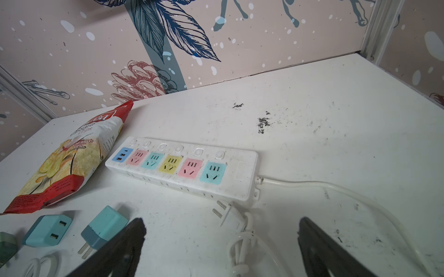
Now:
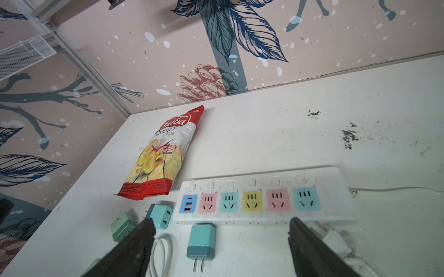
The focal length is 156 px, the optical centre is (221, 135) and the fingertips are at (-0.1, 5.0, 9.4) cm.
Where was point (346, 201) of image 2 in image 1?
[244, 182]
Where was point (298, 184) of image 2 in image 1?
[215, 159]
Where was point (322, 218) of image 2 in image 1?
[215, 192]
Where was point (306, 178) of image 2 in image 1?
[224, 155]
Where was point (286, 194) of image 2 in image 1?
[200, 165]
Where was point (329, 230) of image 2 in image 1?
[226, 206]
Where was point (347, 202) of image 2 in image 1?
[244, 183]
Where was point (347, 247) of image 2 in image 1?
[241, 222]
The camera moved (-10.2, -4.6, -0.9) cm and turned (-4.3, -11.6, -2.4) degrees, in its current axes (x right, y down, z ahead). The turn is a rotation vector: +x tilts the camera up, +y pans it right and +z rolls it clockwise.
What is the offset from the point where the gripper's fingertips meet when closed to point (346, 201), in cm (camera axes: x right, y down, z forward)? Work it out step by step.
Match in image 1: (244, 182)
Lens distortion: small
Without the rotation = (244, 182) rotated by (4.3, 11.6, 2.4) degrees = (275, 173)
Disparity in x = 275 - 346 = -71 px
Pixels from centre = 275 - 221 = 54 px
Depth = (focal length · move right - pixels from centre · move ahead) / disparity = (156 · (-10.2) - 54 · (-0.9)) / (-71) = (-1591.2 - (-48.6)) / (-71) = -1542.6 / (-71) = 21.7 cm
Right of the camera ≈ 17.5 cm
Down from the camera ≈ 8.5 cm
From the fingertips = (right, down, depth) - fingertips = (17.5, 8.5, 21.7) - (-0.1, 5.0, 9.4) = (17.6, 3.5, 12.3) cm
If I closed now, would that point be between the fingertips? no
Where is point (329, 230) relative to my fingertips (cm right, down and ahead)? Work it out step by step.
Match in image 1: (226, 206)
Lens distortion: small
Without the rotation = (226, 206) rotated by (4.3, 11.6, 2.4) degrees = (255, 195)
Disparity in x = 255 - 329 = -74 px
Pixels from centre = 255 - 221 = 34 px
Depth = (focal length · move right - pixels from centre · move ahead) / disparity = (156 · (-10.2) - 34 · (-0.9)) / (-74) = (-1591.2 - (-30.6)) / (-74) = -1560.6 / (-74) = 21.1 cm
Right of the camera ≈ 14.7 cm
Down from the camera ≈ 12.1 cm
From the fingertips = (right, down, depth) - fingertips = (14.7, 12.1, 21.1) - (-0.1, 5.0, 9.4) = (14.8, 7.1, 11.7) cm
If I closed now, would that point be between the fingertips? no
